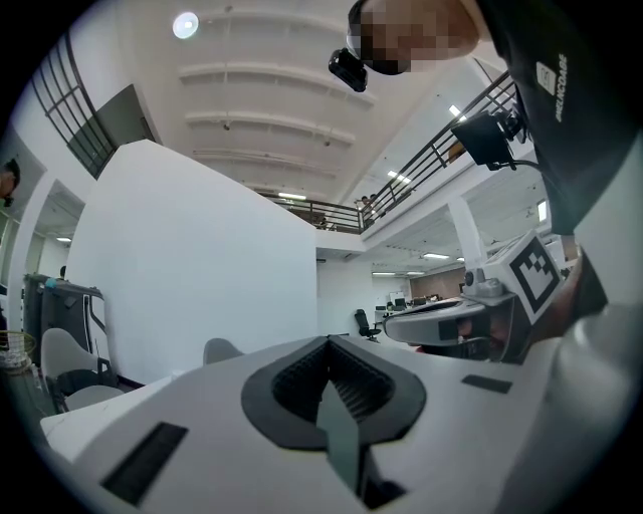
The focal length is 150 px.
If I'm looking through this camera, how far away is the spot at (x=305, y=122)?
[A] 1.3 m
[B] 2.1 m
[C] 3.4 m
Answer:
[C]
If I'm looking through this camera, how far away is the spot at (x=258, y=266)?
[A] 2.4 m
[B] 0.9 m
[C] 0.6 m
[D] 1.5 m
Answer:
[D]
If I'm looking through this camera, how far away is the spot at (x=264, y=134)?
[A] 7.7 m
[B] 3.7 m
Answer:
[B]
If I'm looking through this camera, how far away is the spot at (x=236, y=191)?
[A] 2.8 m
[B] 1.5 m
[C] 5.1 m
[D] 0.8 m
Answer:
[B]
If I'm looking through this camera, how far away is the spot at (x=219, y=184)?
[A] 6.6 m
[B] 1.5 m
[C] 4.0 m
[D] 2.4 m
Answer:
[B]
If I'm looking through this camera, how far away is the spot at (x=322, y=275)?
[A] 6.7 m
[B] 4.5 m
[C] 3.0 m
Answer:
[B]
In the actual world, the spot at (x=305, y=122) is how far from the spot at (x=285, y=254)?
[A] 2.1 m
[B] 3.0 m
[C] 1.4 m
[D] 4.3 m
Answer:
[D]
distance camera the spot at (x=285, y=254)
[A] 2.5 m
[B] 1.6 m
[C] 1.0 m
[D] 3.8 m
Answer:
[B]
